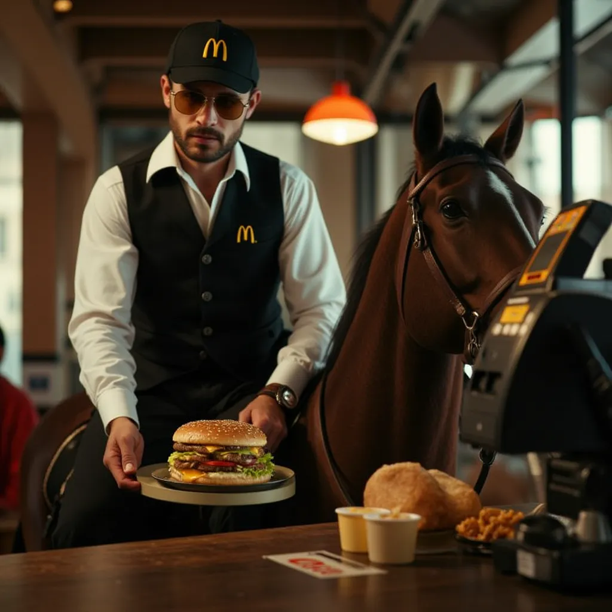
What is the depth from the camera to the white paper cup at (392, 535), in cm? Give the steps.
Opposite edges: (364, 519), (421, 519)
True span across the view ~ 7.6 cm
Span in pixels = 421 - 364 = 57 px
Focal length ~ 960 px
Distance from the camera = focal length * true span / span in pixels = 960 * 7.6 / 57 = 128.0 cm
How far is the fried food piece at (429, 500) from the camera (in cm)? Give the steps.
Opposite edges: (374, 472), (476, 515)
True span across the view ~ 16.6 cm
Span in pixels = sqrt((476 - 374)**2 + (515 - 472)**2) = 111 px
Distance from the camera = focal length * true span / span in pixels = 960 * 16.6 / 111 = 143.6 cm
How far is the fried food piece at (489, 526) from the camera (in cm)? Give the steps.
Opposite edges: (456, 525), (515, 531)
True span across the view ~ 8.5 cm
Span in pixels = sqrt((515 - 456)**2 + (531 - 525)**2) = 59 px
Distance from the camera = focal length * true span / span in pixels = 960 * 8.5 / 59 = 138.3 cm
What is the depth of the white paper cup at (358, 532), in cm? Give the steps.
Opposite edges: (335, 512), (389, 512)
True span across the view ~ 7.5 cm
Span in pixels = 389 - 335 = 54 px
Distance from the camera = focal length * true span / span in pixels = 960 * 7.5 / 54 = 133.3 cm
